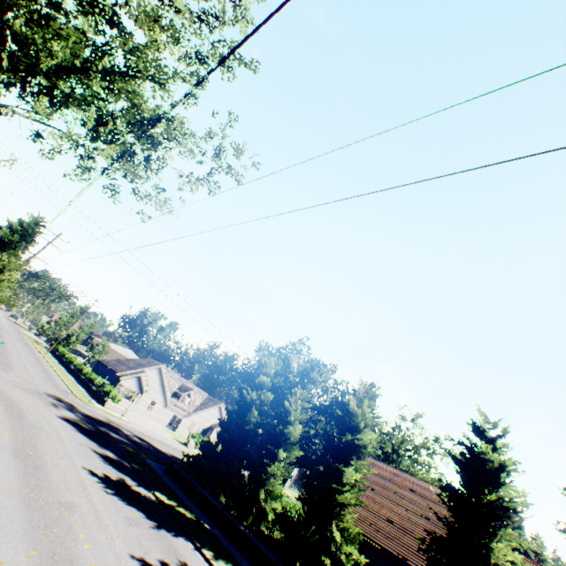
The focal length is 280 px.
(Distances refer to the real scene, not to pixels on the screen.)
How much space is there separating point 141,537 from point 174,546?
1.60 m

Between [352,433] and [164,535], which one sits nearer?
[164,535]

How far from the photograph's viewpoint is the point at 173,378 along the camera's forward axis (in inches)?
2036

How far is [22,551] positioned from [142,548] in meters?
4.27

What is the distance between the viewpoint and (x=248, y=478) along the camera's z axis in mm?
18234

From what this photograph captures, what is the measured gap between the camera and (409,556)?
14.0 meters

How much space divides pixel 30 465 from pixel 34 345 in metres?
55.9

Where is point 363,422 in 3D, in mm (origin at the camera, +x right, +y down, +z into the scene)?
(4754, 8183, 16625)

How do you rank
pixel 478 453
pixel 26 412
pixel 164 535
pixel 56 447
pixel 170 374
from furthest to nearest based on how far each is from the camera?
pixel 170 374 → pixel 26 412 → pixel 56 447 → pixel 478 453 → pixel 164 535

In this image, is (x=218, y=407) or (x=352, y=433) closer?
(x=352, y=433)

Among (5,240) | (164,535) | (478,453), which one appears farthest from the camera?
(5,240)

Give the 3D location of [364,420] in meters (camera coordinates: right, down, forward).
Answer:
(4.81, 8.09, 16.66)

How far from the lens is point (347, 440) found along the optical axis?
15.7 meters

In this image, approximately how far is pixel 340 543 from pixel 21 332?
255ft

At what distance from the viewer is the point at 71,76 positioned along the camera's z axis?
1619cm

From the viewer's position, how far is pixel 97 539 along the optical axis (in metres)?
9.00

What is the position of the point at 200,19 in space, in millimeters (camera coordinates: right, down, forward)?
(-3792, -12105, 12977)

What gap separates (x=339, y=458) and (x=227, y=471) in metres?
8.07

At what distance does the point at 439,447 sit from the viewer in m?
38.4

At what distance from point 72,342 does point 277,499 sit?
206 ft

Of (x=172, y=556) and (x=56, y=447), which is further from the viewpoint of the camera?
(x=56, y=447)

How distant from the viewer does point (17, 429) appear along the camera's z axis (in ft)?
44.4

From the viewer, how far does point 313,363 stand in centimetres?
3059
